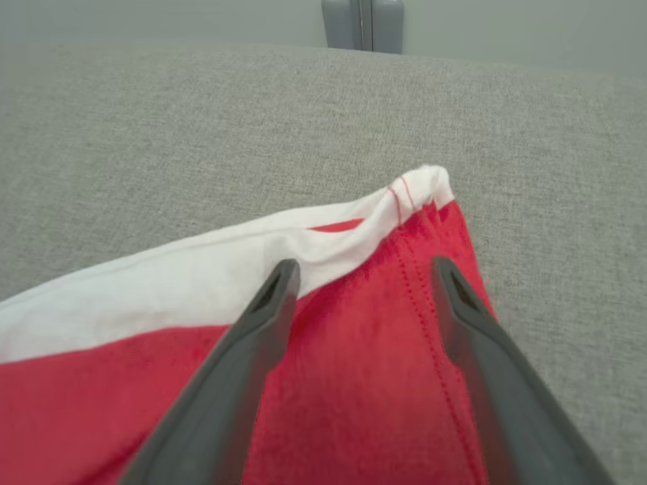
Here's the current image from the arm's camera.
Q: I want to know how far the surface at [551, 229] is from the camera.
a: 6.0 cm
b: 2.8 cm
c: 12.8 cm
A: c
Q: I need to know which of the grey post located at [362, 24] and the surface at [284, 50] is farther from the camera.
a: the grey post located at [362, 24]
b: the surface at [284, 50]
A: a
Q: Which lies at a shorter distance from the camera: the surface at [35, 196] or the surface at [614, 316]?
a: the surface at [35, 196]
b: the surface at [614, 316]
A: b
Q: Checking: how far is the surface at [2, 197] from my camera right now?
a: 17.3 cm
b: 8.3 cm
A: a
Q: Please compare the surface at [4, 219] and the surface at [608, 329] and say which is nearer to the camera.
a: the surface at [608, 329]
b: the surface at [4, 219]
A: a
